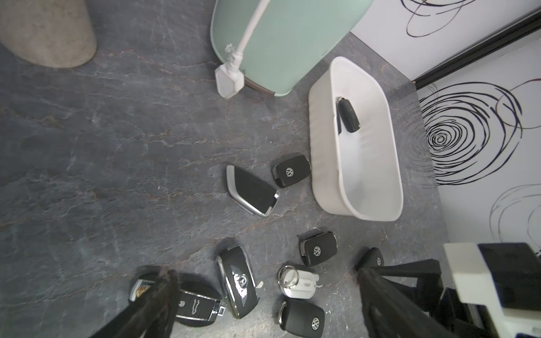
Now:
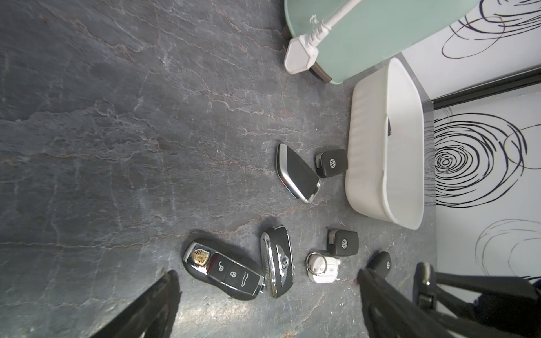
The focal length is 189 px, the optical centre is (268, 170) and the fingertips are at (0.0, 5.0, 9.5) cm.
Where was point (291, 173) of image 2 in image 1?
[241, 192]
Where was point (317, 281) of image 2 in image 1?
[289, 294]
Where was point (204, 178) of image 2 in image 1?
[147, 215]
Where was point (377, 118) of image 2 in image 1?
[327, 119]
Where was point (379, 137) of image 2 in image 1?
[331, 137]
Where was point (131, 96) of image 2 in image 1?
[63, 158]
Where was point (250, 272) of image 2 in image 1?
[201, 298]
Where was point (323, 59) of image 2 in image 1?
[258, 77]
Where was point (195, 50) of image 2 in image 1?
[124, 102]
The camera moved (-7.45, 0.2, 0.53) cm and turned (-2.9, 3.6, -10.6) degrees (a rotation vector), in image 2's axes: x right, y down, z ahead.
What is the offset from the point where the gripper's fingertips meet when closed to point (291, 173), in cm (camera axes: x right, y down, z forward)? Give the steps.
Match in image 1: (241, 192)
Lens distortion: small
With the camera's turn undone = (241, 192) rotated by (2.9, -3.6, 10.6) degrees = (226, 176)
Parallax in x = 226 - 291 = -65 px
Pixels from centre = 226 - 268 = -42 px
Depth = (focal length * move right - pixels from centre * move ahead) / parallax = (189 * (-7.45) - (-42) * 0.53) / (-65) = (-1408.05 - (-22.26)) / (-65) = -1385.79 / (-65) = 21.3 cm
Right of the camera = (x - centre x) * depth / focal length = (291 - 268) * 21.3 / 189 = 2.6 cm
Down from the camera = (y - centre y) * depth / focal length = (173 - 170) * 21.3 / 189 = 0.3 cm
From the fingertips = (right, down, depth) - fingertips = (2.6, 0.3, 21.3) - (0.0, 5.0, 9.5) = (2.6, -4.7, 11.8) cm
Between the fingers? no
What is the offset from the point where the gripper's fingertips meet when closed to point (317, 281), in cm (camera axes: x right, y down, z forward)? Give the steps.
Match in image 1: (289, 294)
Lens distortion: small
With the camera's turn undone = (289, 294) rotated by (2.9, -3.6, 10.6) degrees = (255, 281)
Parallax in x = 255 - 317 = -62 px
Pixels from centre = 255 - 268 = -13 px
Depth = (focal length * move right - pixels from centre * move ahead) / parallax = (189 * (-7.45) - (-13) * 0.53) / (-62) = (-1408.05 - (-6.89)) / (-62) = -1401.16 / (-62) = 22.6 cm
Right of the camera ≈ 5.9 cm
Down from the camera ≈ 12.4 cm
From the fingertips = (right, down, depth) - fingertips = (5.9, 12.4, 22.6) - (0.0, 5.0, 9.5) = (5.9, 7.4, 13.1) cm
Between the fingers? no
